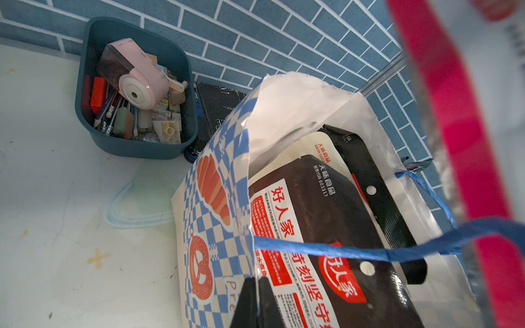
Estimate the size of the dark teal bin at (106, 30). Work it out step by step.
Actual size: about 23.8 cm
Opposite edges: (131, 157), (146, 31)
Size in pixels = sqrt((146 - 131)^2 + (157 - 31)^2) = 127 px
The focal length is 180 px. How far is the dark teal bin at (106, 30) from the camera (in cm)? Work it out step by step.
Distance from the camera = focal length * actual size / size in pixels = 180 * 23.8 / 127 = 33.7 cm
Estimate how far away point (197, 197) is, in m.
0.189
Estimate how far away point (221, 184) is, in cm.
13.7
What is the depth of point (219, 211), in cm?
14.5
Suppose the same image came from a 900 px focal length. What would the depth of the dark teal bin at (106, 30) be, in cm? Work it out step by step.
Distance from the camera = focal length * actual size / size in pixels = 900 * 23.8 / 127 = 168.7 cm
